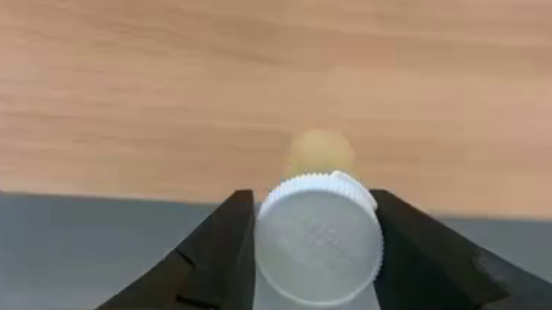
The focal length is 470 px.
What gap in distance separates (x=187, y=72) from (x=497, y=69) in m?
0.116

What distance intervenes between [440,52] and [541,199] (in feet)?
0.222

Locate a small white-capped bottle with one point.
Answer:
[318, 237]

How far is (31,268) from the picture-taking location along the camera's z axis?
234mm

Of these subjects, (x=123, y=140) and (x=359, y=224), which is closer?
(x=359, y=224)

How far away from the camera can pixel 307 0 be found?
17.4cm

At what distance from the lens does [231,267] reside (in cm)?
7.2

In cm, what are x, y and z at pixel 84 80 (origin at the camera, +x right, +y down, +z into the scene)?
(-7.4, -2.9, 18.0)

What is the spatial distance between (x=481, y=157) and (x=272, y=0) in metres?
0.098

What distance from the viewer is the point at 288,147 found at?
17.9 cm

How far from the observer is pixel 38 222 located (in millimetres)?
232

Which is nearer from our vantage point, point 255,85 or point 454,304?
point 454,304

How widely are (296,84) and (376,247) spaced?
9.4 cm

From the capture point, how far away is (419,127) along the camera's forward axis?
176 mm

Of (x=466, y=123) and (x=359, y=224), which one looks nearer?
(x=359, y=224)

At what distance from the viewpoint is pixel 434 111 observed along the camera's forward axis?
17.5 cm

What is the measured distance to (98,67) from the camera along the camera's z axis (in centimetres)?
17.9

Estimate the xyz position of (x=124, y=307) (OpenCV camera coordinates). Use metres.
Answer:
(-0.018, 0.019, 0.058)
